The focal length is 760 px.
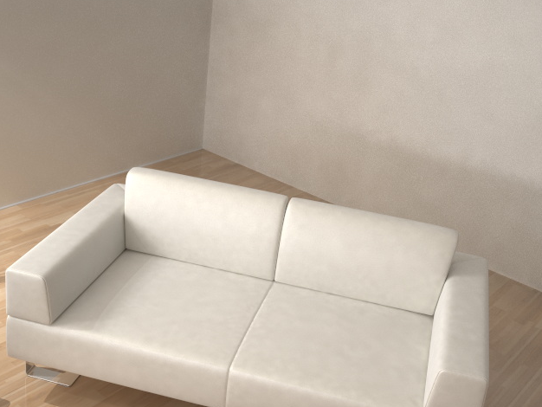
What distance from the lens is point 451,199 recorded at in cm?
444

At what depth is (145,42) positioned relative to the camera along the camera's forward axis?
16.1 feet

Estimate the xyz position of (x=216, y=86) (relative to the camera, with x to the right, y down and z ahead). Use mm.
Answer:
(-390, -848, 5441)

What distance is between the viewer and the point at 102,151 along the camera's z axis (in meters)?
4.97

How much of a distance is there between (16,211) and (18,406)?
5.59 feet

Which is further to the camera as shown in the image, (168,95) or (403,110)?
(168,95)

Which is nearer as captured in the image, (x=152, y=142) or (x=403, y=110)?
(x=403, y=110)

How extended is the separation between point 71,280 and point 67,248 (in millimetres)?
122

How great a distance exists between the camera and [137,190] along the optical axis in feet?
11.1

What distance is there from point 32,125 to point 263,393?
2.47 meters

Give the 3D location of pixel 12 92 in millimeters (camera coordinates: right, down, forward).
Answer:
(-1451, -629, 4300)

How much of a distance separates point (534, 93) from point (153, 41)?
2.45 metres

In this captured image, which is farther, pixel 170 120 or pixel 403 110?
pixel 170 120

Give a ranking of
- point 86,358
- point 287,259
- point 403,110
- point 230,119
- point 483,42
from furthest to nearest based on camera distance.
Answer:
point 230,119
point 403,110
point 483,42
point 287,259
point 86,358

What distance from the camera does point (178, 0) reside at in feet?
16.4

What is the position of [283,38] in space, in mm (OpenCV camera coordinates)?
(82, -1087, 4924)

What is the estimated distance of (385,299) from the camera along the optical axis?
10.5 ft

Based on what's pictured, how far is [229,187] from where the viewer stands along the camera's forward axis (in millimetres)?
3312

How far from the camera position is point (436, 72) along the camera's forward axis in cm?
427

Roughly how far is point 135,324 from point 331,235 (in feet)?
2.83

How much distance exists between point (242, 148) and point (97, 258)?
7.81ft

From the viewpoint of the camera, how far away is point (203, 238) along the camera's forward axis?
10.9 ft

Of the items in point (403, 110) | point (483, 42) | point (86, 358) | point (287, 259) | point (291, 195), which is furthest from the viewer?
point (291, 195)
